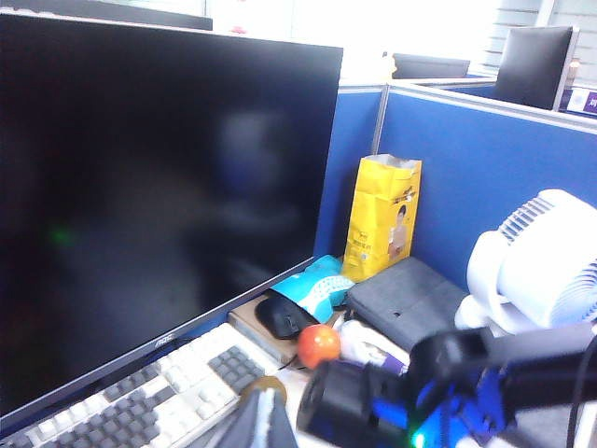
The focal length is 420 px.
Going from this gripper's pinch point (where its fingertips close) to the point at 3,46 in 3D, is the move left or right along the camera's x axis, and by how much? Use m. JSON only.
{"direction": "left", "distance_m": 0.198}

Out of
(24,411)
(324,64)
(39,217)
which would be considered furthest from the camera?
(324,64)

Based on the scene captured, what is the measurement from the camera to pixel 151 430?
56.5cm

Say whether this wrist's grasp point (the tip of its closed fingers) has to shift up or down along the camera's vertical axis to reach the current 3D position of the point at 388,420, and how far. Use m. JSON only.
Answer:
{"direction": "down", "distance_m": 0.114}

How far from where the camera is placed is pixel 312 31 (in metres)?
2.624

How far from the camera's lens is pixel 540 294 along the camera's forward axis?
2.085 feet

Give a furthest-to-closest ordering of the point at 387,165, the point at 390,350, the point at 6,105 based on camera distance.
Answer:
the point at 387,165, the point at 390,350, the point at 6,105

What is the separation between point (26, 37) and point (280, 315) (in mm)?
606

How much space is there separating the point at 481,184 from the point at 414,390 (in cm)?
63.7

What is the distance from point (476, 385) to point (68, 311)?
1.196 feet

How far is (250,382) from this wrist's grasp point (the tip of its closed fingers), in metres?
0.610

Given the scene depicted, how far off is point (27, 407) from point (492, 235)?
67.0cm

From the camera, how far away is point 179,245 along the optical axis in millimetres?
489

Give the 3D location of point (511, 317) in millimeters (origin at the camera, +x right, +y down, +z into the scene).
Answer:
(358, 162, 743)

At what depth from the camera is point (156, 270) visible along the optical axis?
0.475m

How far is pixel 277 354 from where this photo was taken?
759 millimetres

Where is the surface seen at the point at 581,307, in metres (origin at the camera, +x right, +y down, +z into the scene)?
(0.429, 0.129, 0.663)

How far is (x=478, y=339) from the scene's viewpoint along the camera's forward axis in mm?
332

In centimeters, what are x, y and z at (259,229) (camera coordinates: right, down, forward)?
(-6.6, 0.6, 59.9)

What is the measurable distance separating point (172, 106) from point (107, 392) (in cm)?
42.2

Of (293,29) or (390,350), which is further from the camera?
(293,29)

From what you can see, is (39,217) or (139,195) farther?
(139,195)

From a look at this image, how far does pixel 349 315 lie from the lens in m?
0.821

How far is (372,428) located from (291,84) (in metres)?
0.401

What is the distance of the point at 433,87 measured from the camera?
111.4 cm

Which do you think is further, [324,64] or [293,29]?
[293,29]

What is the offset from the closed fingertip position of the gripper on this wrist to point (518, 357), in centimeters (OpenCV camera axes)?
(16.1, 5.7, 21.0)
